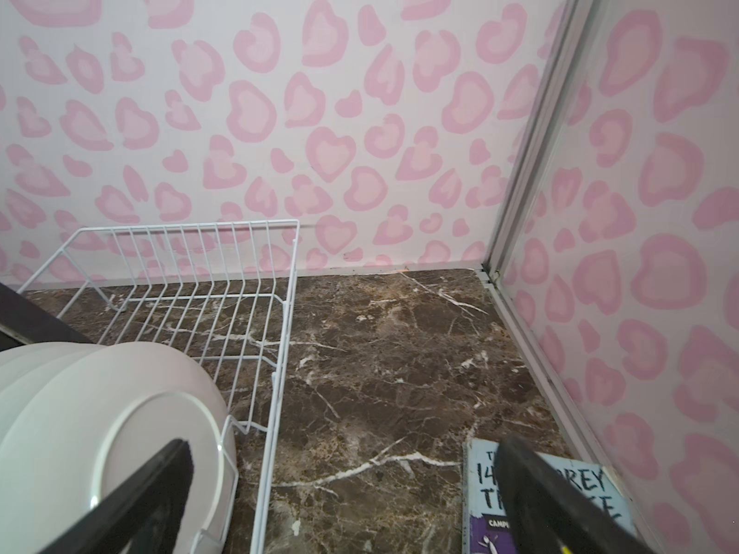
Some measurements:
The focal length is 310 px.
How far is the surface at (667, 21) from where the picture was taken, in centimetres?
roughly 32.5 centimetres

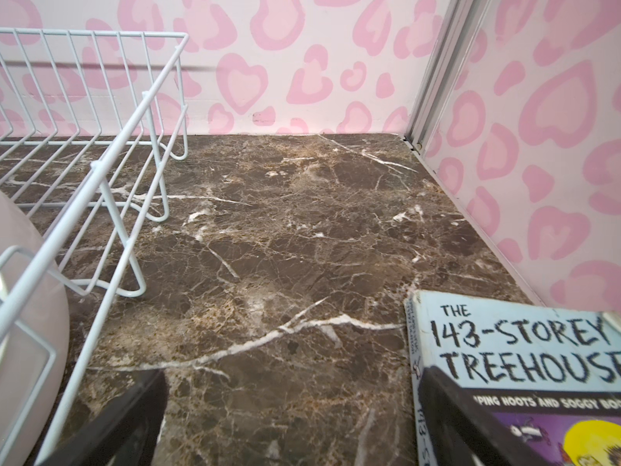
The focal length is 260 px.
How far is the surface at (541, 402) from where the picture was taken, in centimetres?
roughly 15.8 centimetres

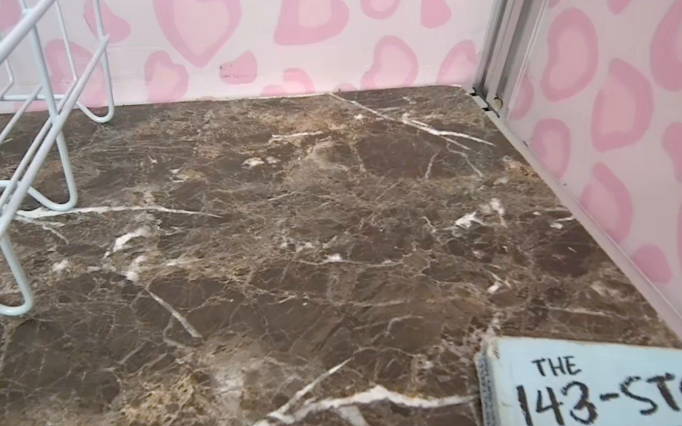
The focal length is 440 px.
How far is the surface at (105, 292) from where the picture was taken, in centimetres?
roughly 23.4 centimetres

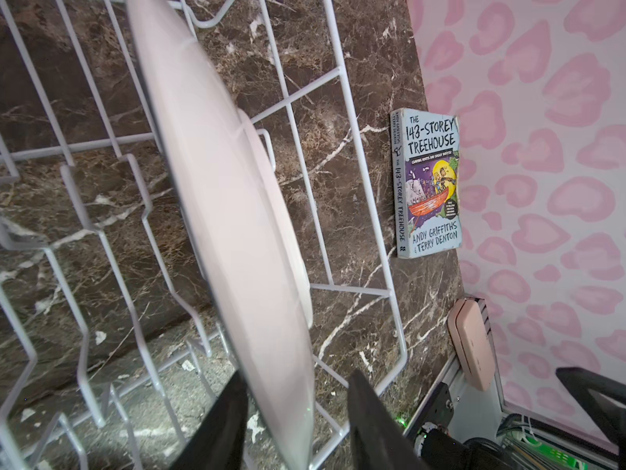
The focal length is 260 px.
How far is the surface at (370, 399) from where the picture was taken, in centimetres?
roughly 7.8 centimetres

